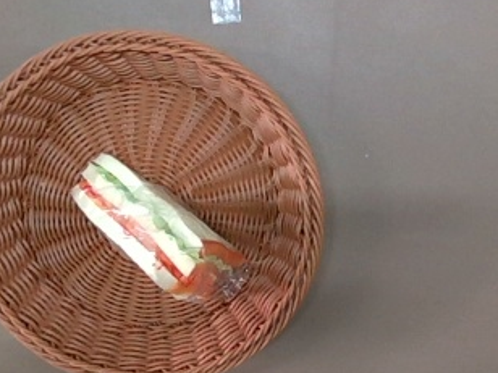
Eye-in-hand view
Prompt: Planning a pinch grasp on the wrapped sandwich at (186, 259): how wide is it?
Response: Looks like 0.052 meters.

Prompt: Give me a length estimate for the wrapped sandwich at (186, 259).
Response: Around 0.165 meters long.

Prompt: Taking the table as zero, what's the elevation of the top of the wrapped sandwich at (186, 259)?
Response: It reaches 0.123 meters.

